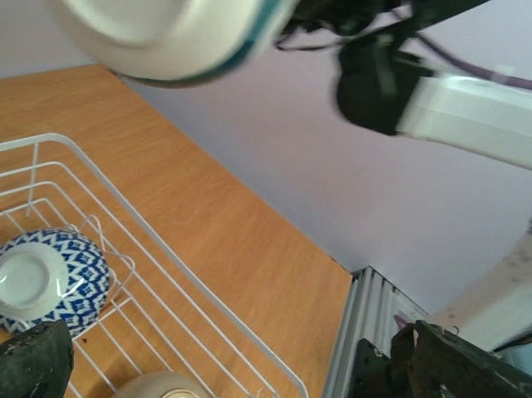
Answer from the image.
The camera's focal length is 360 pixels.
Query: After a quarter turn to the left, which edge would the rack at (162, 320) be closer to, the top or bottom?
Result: Bottom.
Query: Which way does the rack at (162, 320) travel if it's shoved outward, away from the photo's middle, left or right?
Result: Left.
